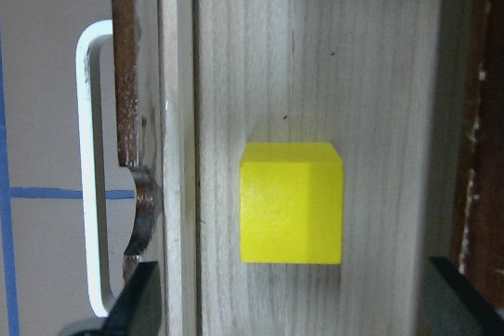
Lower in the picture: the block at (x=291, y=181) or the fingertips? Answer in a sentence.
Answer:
The fingertips are lower in the picture.
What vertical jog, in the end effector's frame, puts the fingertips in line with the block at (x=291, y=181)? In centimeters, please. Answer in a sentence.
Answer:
Go 2cm up.
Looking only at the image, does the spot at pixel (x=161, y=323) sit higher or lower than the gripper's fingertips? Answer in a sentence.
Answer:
In the image, the spot at pixel (x=161, y=323) appears lower than the gripper's fingertips.
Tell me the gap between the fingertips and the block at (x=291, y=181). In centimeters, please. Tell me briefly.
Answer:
Around 5cm, I'd say.
